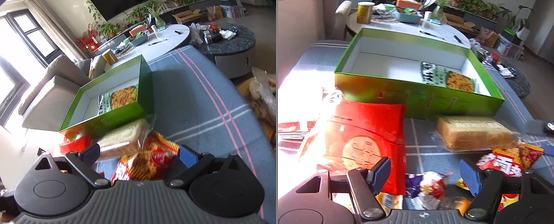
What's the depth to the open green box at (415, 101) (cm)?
The estimated depth of the open green box at (415, 101) from the camera is 26.4 centimeters.
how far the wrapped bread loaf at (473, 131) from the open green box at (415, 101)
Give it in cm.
The direct distance between the wrapped bread loaf at (473, 131) and the open green box at (415, 101) works out to 9.7 centimeters.
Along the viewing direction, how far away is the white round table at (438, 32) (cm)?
The photo places the white round table at (438, 32) at a depth of 98.9 centimeters.
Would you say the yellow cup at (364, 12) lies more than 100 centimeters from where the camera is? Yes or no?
No
